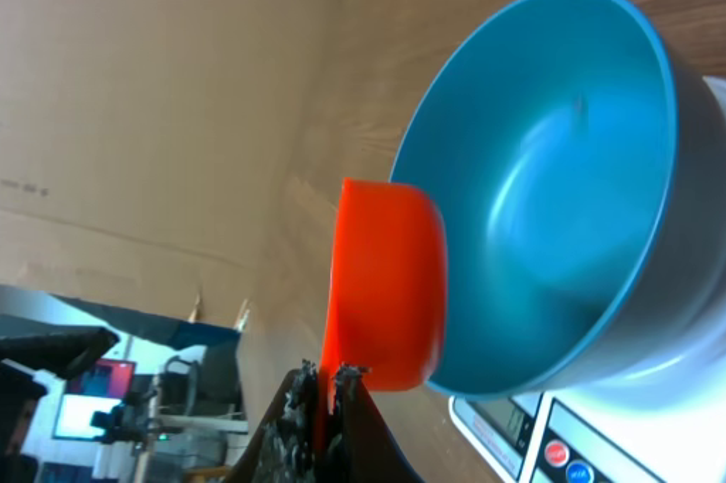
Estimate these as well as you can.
Question: What's the range from the camera to the orange-red scoop?
Answer: 110 millimetres.

Question: Please, the length of the orange-red scoop?
Answer: 55 millimetres.

Question: I need the width of the orange-red scoop.
Answer: 29 millimetres.

